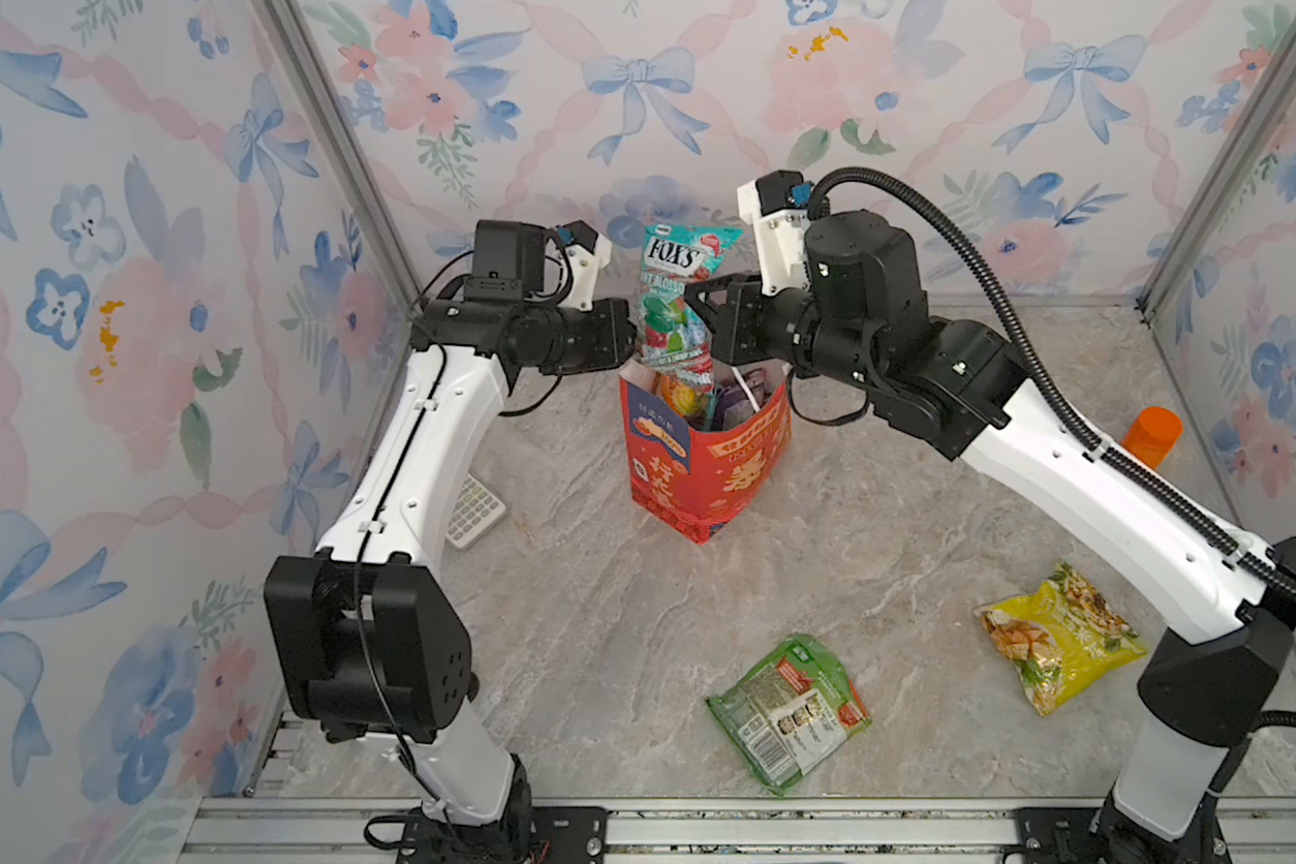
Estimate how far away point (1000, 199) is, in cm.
112.8
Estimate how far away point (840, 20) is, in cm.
92.5
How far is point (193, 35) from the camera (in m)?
0.772
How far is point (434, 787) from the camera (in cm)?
57.2
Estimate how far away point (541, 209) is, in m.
1.130
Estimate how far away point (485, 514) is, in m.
0.977
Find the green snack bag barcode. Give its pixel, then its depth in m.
(795, 708), 0.829 m
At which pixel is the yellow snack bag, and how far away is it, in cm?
(1060, 639), 85.4 cm
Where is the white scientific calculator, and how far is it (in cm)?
(475, 510), 97.9 cm
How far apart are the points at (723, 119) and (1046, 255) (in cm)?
55.2
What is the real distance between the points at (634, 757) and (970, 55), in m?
0.911
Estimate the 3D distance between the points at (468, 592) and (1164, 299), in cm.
111.5
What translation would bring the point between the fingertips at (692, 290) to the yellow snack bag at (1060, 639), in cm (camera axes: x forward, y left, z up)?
17.8, -39.6, -36.4
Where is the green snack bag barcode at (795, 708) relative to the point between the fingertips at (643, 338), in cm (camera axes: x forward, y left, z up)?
-1.0, -16.4, -39.8
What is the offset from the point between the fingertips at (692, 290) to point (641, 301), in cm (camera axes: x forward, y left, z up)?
5.8, 5.3, -0.3
